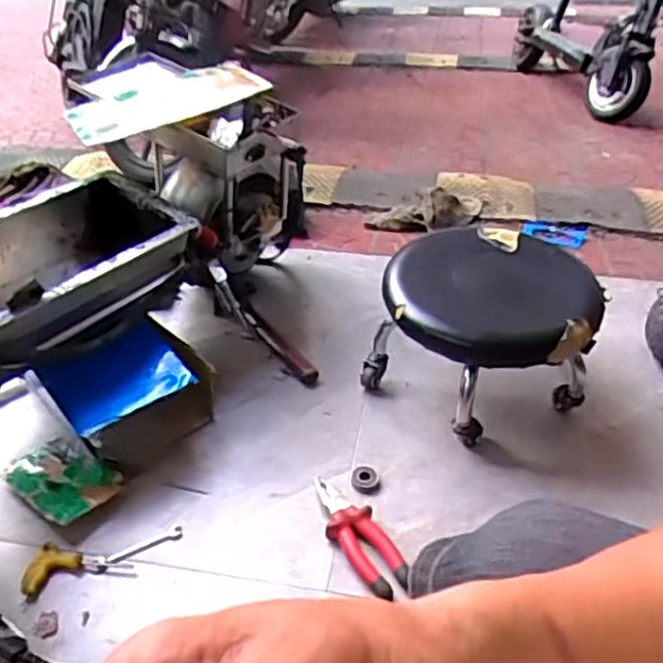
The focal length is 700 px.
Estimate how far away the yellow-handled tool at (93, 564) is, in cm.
88.8
